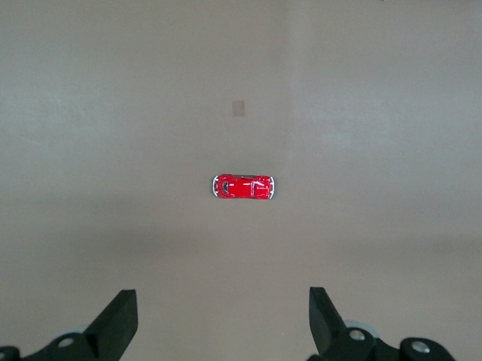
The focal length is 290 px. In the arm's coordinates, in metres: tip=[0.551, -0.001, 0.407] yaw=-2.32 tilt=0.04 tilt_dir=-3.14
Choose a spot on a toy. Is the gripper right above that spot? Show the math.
Toy: pixel (242, 186)
Where the gripper would land: (232, 193)
Offset right in the picture ~ 0.020 m
Offset up in the picture ~ 0.011 m
Picture right, in the arm's axes = (cos(yaw), sin(yaw)) = (cos(-2.32), sin(-2.32)) = (-0.681, -0.732)
Picture up, in the arm's axes = (-sin(yaw), cos(yaw)) = (0.732, -0.681)
Move = offset right * picture right + offset up * picture up = 0.020 * (-0.681, -0.732) + 0.011 * (0.732, -0.681) = (-0.006, -0.022) m
Target = tip + move = (0.551, -0.001) + (-0.006, -0.022) = (0.545, -0.023) m
Length of the move = sqrt((-0.006)**2 + (-0.022)**2) = 0.023 m
Lined up (within 0.02 m)? 0.023 >= 0.02, so no
